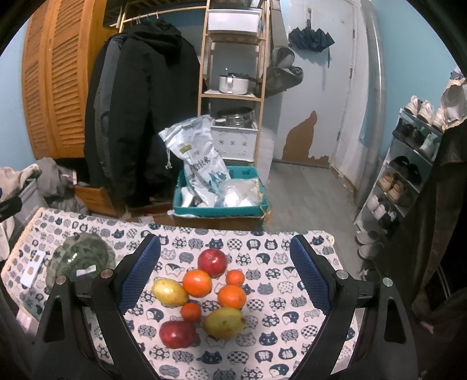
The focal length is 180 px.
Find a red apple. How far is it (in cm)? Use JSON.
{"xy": [211, 260], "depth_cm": 39.2}
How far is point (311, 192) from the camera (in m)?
1.401
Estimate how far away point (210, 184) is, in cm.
68.3
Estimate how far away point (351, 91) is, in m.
1.244
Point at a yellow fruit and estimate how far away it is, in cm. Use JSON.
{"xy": [224, 322], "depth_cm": 26.9}
